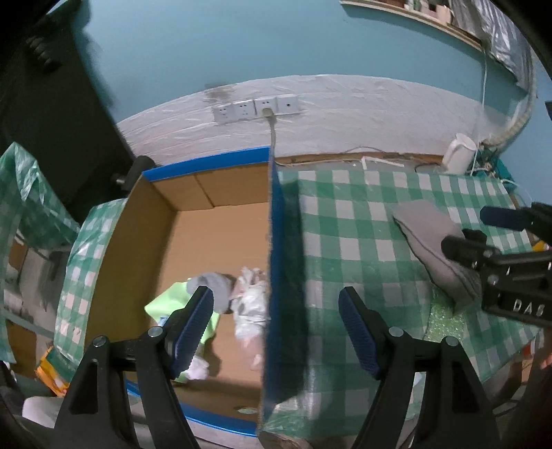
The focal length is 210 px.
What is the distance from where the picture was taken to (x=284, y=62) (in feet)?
1.83

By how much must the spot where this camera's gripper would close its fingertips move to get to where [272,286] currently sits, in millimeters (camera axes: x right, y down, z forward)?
(-2, 9, 40)

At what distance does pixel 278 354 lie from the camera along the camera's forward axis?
0.21 m

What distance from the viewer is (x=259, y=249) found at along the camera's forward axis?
12.16 inches

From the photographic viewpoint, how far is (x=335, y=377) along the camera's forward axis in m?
0.20

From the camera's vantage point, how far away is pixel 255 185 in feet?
1.03

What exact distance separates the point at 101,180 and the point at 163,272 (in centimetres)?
71.6

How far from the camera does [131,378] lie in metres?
0.18

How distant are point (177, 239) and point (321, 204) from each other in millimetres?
251

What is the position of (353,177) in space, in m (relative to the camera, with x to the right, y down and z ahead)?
(0.138, -0.097, 0.345)

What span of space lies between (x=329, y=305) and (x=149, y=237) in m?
0.29

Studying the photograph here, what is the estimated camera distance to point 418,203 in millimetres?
304

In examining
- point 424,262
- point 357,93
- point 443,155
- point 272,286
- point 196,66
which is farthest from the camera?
point 443,155

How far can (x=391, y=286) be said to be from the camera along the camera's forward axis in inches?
10.13

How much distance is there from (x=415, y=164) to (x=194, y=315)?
1.14 m

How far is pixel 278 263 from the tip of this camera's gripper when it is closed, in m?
0.11

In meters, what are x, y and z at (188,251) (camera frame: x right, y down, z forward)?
(-0.143, 0.030, 0.329)

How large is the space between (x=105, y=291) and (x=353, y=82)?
2.969 feet

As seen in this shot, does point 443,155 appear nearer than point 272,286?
No

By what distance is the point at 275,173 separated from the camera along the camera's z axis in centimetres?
25.5

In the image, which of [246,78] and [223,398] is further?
[246,78]

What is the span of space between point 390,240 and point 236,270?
23.8 cm

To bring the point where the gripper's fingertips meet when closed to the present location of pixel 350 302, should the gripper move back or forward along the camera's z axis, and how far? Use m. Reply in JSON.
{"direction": "back", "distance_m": 0.035}

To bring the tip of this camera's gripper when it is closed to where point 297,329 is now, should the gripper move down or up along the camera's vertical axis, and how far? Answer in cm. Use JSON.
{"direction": "down", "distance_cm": 8.0}

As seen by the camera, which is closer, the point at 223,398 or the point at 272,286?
the point at 272,286

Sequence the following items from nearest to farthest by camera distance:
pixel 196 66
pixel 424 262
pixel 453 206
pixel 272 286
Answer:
pixel 272 286, pixel 424 262, pixel 453 206, pixel 196 66

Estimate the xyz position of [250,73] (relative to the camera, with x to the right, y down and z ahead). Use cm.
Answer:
(-8.7, -56.5, 59.3)
